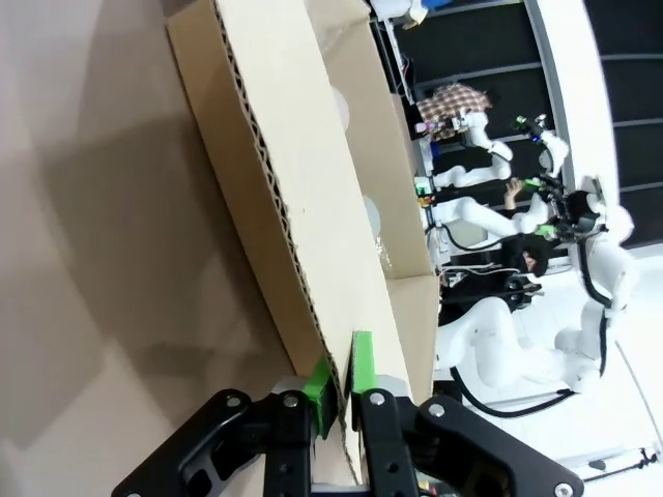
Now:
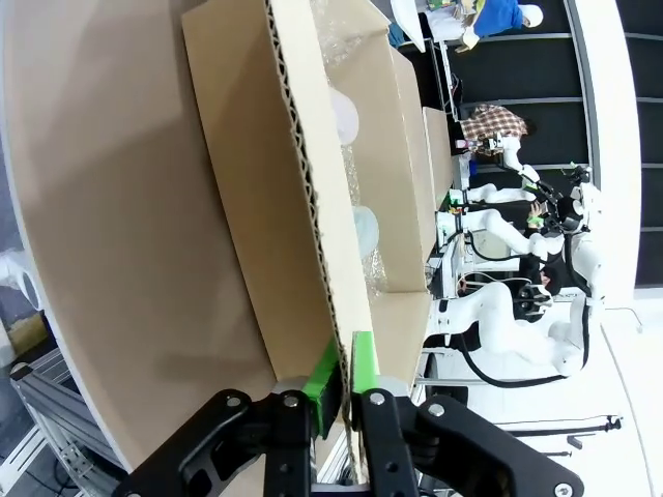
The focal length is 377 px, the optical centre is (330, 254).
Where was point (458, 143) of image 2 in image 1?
[418, 127]
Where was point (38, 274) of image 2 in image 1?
out of view
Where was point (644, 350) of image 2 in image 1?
[638, 314]
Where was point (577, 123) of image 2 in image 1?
[539, 90]
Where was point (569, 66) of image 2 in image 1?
[523, 32]
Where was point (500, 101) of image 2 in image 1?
[456, 77]
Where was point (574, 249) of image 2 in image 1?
[588, 253]
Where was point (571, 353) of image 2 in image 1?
[586, 368]
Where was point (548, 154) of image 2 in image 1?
[512, 124]
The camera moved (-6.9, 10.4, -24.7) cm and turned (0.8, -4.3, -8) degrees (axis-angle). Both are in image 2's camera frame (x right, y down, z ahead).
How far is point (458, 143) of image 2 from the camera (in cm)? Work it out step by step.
Same point in image 1: (418, 127)
Lens distortion: too large to triangulate
Depth: about 312.3 cm
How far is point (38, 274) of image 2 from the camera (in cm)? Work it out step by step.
Same point in image 1: out of view, so can't triangulate
Depth: about 14.3 cm
